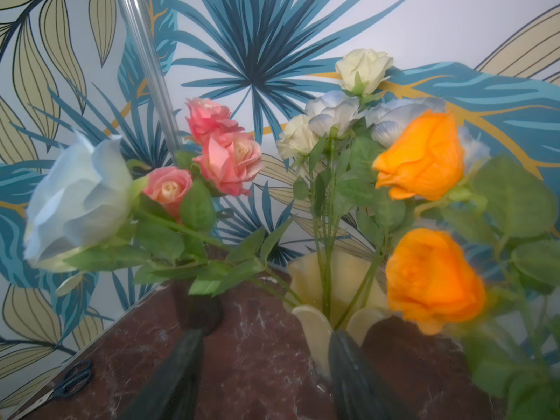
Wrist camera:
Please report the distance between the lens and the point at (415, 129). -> It's roughly 17.7 cm from the lens.
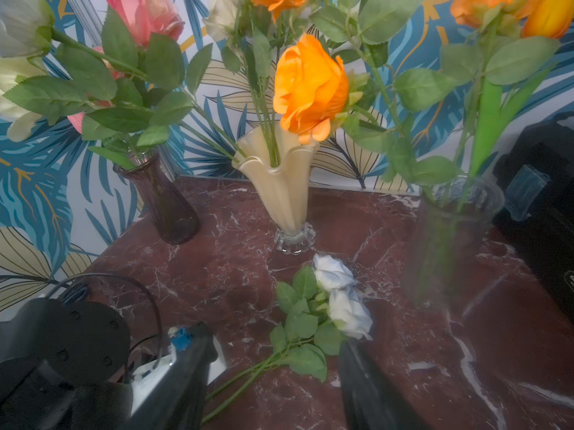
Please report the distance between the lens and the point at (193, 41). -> It's roughly 55.7 cm from the lens.
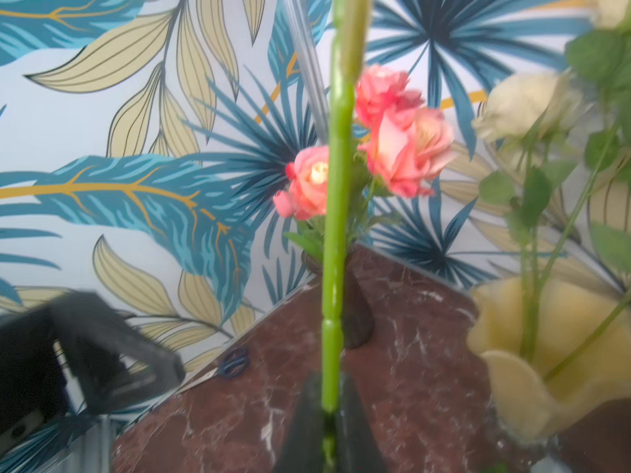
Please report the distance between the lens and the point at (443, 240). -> It's roughly 58.8 cm from the lens.
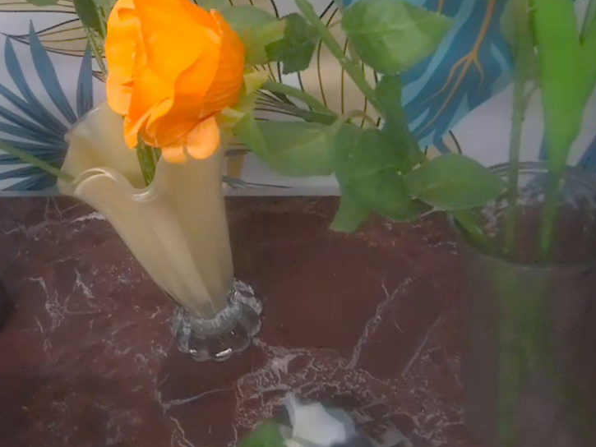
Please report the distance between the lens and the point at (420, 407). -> It's roughly 49.3 cm from the lens.
